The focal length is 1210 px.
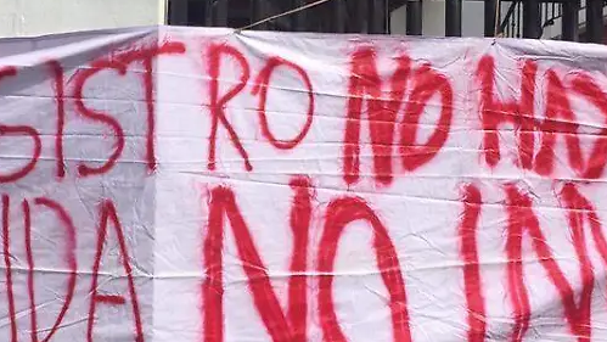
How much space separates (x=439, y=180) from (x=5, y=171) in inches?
79.1

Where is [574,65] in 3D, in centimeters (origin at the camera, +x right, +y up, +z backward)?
(123, 49, -570)

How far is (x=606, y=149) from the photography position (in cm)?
575

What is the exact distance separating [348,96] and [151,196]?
100cm

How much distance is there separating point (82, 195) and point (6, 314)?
0.68m

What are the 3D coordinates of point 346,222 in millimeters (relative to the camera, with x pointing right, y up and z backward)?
(188, -229, -5571)

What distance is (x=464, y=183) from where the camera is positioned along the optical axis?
18.5 feet

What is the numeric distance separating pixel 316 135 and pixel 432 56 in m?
0.64

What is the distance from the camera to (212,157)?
215 inches

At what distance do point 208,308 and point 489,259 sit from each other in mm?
1295

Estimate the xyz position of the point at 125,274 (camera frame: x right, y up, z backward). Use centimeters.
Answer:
(-81, -47, -550)

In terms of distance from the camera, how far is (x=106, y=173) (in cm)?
551

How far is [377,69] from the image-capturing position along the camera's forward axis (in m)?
5.58

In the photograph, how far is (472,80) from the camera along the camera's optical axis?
563 cm

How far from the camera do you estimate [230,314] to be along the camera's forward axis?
217 inches

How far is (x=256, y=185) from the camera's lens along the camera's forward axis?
216 inches

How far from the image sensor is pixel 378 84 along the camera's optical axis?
220 inches

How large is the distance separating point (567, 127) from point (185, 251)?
1.83 m
